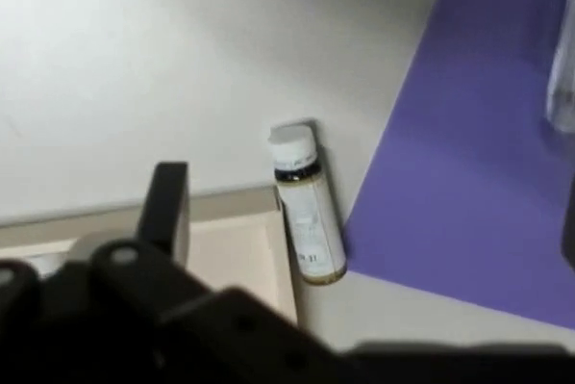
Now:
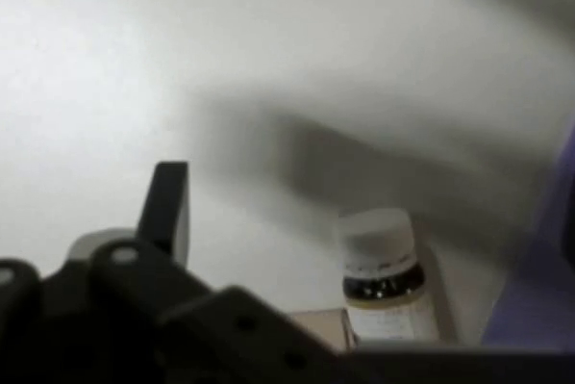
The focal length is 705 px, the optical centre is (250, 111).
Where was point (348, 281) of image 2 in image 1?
[277, 171]
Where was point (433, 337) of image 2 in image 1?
[328, 205]
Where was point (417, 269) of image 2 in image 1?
[317, 162]
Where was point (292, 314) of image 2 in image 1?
[244, 190]
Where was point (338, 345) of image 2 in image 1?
[273, 207]
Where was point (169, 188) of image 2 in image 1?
on the gripper
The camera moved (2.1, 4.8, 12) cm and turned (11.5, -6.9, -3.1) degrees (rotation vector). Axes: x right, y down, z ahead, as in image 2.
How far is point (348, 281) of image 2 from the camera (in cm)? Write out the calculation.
Same point in image 1: (277, 171)
Lens distortion: small
Without the rotation = (277, 171) rotated by (-11.5, 6.9, 3.1) degrees = (358, 324)
Disparity in y = 324 - 281 = 43 px
Pixels from centre = 324 - 111 = 213 px
Depth = (focal length * move down - pixels from centre * move ahead) / disparity = (705 * 4.8 - 213 * 12) / 43 = (3384 - 2556) / 43 = 828 / 43 = 19.3 cm
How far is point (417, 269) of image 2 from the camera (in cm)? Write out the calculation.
Same point in image 1: (317, 162)
Lens distortion: small
Without the rotation = (317, 162) rotated by (-11.5, 6.9, 3.1) degrees = (401, 317)
Disparity in y = 317 - 269 = 48 px
Pixels from centre = 317 - 111 = 206 px
Depth = (focal length * move down - pixels from centre * move ahead) / disparity = (705 * 4.8 - 206 * 12) / 48 = (3384 - 2472) / 48 = 912 / 48 = 19.0 cm
